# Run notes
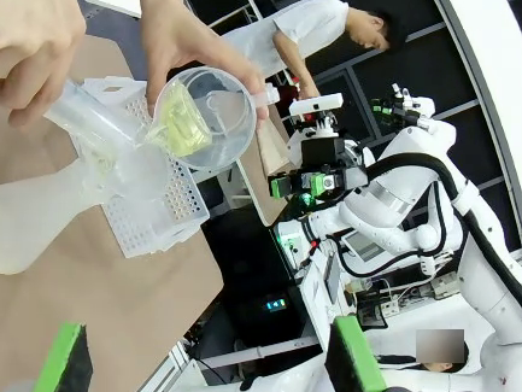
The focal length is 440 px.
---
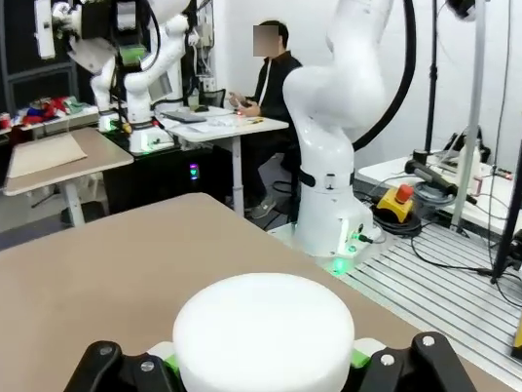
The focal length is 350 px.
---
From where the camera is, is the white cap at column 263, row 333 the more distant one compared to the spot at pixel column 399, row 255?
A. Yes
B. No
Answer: B. No
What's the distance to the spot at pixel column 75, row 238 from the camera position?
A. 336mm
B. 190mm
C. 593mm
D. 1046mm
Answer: C. 593mm
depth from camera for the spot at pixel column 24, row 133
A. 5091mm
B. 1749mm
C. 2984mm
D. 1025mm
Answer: C. 2984mm
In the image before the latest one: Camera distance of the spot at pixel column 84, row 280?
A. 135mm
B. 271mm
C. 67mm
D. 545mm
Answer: D. 545mm
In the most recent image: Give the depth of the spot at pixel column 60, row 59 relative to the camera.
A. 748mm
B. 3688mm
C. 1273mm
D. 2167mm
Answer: B. 3688mm
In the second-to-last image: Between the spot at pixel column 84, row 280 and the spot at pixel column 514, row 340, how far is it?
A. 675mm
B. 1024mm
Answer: A. 675mm
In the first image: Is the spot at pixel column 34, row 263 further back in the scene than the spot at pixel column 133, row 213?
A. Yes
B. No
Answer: B. No
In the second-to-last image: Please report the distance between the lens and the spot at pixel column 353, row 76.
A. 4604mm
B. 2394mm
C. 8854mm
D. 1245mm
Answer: A. 4604mm
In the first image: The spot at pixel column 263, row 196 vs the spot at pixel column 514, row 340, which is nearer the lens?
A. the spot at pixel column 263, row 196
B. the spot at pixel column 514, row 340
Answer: B. the spot at pixel column 514, row 340
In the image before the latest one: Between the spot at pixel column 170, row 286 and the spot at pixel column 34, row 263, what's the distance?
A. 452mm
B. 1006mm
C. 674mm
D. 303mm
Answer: D. 303mm
